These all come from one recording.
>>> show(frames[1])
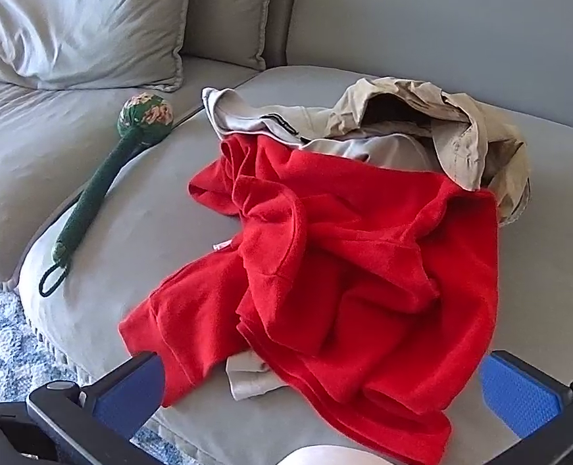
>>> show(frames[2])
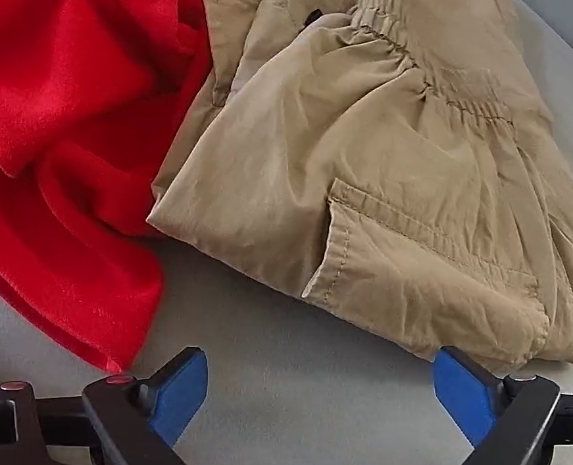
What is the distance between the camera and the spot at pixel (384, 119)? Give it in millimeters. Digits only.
200
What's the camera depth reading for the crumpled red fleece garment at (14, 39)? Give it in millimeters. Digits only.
148
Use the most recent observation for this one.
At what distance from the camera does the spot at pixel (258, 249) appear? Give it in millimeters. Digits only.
162
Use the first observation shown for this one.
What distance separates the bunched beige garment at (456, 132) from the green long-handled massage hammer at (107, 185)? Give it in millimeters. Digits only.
428
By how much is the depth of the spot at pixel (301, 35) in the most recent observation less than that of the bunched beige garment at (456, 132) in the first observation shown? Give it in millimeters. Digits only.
148
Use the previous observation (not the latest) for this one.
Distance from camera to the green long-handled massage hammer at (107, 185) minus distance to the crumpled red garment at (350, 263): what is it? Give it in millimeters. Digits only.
243
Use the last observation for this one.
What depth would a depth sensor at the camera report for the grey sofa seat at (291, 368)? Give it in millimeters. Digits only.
202
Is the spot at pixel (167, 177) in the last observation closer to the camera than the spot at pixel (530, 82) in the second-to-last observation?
Yep
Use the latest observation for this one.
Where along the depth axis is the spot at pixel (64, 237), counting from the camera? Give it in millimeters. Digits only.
158
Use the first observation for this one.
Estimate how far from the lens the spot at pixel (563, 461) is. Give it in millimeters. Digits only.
64
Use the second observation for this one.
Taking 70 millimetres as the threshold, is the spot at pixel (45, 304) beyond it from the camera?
Yep
